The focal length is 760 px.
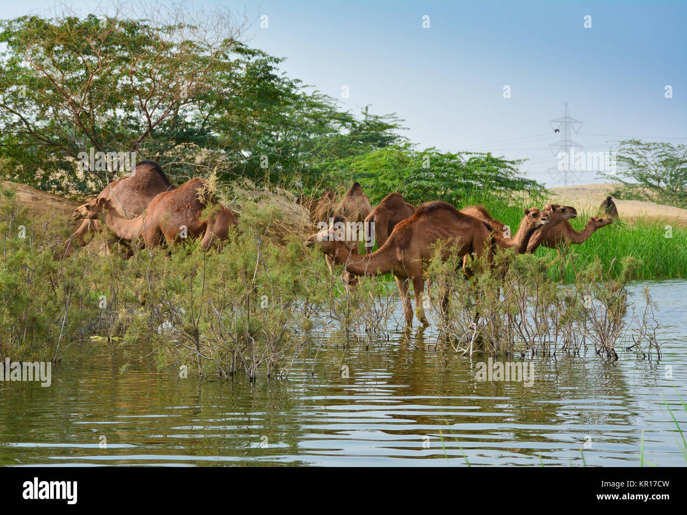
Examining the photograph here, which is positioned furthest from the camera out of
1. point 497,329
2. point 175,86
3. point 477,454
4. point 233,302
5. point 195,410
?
point 175,86

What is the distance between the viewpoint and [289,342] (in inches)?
329

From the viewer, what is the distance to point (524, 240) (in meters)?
12.2

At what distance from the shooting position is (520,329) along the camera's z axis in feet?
31.2

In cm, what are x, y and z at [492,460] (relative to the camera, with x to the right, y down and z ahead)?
(92, 125, 468)

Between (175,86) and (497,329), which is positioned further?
(175,86)

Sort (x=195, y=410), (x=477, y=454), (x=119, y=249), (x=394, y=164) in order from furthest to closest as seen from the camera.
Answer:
(x=394, y=164), (x=119, y=249), (x=195, y=410), (x=477, y=454)

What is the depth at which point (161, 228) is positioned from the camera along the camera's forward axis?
1313 centimetres

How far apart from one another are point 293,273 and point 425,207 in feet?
8.63

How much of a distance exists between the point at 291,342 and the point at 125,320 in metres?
3.72

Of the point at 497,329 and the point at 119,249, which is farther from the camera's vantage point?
the point at 119,249

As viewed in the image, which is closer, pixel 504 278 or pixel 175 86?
pixel 504 278

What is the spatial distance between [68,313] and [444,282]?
15.2 ft

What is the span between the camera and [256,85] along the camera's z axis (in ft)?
99.3

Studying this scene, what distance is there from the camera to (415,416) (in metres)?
5.99

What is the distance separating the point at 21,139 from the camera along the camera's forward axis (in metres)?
27.6

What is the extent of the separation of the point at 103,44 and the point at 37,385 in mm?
19871

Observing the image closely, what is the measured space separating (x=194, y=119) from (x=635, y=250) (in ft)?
54.1

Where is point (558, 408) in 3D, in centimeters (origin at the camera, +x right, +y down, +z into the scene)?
(176, 124, 625)

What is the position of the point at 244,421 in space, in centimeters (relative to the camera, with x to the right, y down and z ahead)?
(-75, 125, 580)

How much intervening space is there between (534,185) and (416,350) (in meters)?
24.7

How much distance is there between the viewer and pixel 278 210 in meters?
9.00

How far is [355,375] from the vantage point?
8.00 m
